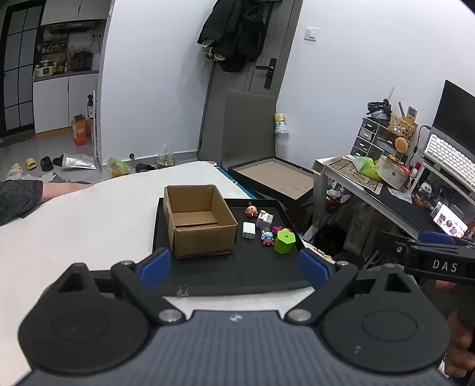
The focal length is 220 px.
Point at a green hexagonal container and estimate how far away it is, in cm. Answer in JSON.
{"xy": [284, 242], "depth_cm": 60.7}
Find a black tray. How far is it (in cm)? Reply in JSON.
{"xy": [237, 276], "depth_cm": 53.9}
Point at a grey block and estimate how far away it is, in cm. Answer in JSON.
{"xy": [264, 219], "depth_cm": 69.3}
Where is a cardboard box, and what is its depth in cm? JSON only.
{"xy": [199, 220], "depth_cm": 67.6}
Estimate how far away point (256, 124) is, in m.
1.216
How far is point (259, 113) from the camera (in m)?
1.204
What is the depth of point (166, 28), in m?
1.243
